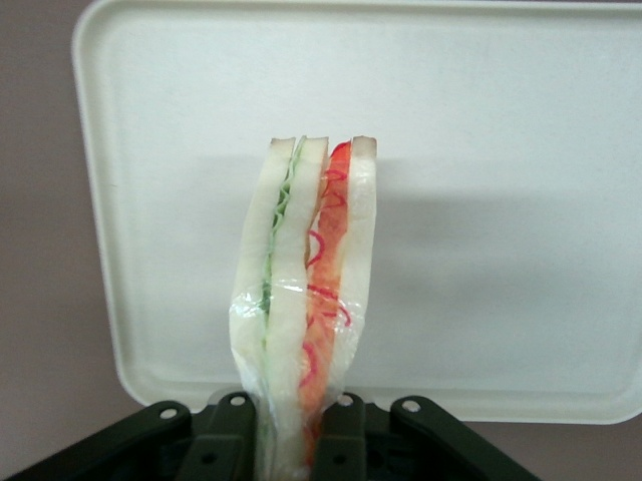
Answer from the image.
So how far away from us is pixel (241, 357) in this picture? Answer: 11.7cm
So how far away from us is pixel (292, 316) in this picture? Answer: 11.9cm
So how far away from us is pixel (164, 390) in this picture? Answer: 28.4cm
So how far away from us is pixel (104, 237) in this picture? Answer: 25.3cm
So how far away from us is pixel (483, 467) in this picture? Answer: 8.9cm
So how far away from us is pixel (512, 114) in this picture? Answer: 22.9cm
